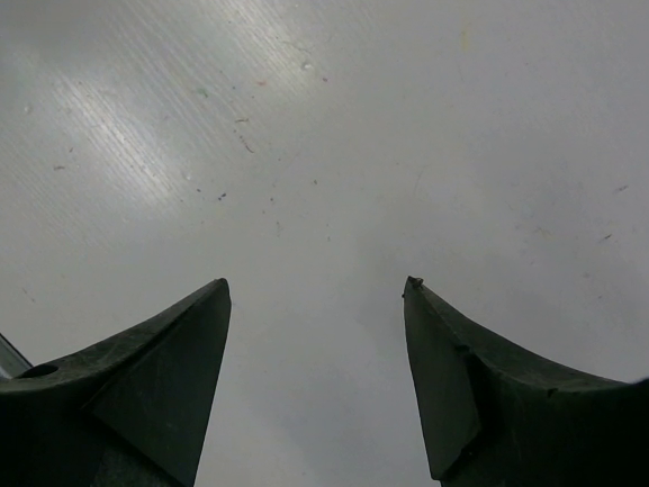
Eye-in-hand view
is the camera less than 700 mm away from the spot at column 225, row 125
Yes
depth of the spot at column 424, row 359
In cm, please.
It's roughly 11.7 cm from the lens.
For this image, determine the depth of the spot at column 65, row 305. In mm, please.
I'd estimate 306 mm.
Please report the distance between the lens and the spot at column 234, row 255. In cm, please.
The camera is 30.4 cm from the spot at column 234, row 255.
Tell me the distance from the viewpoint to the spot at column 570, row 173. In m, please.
0.303 m or so.
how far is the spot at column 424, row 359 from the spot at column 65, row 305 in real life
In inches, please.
About 11.0 in.
